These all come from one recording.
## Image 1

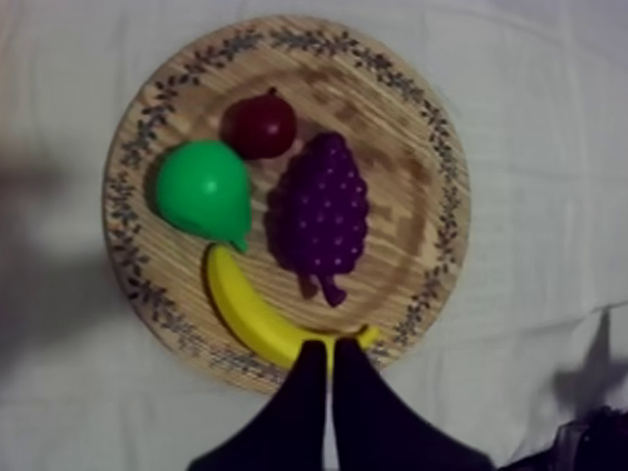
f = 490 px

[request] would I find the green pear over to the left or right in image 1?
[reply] left
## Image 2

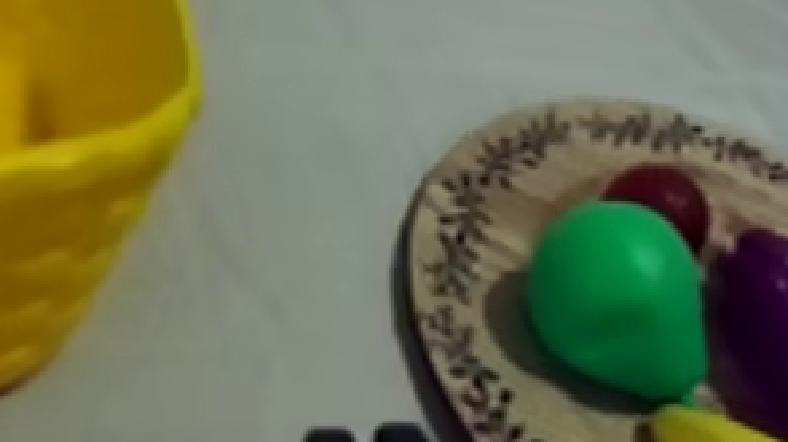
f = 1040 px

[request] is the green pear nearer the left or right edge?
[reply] right
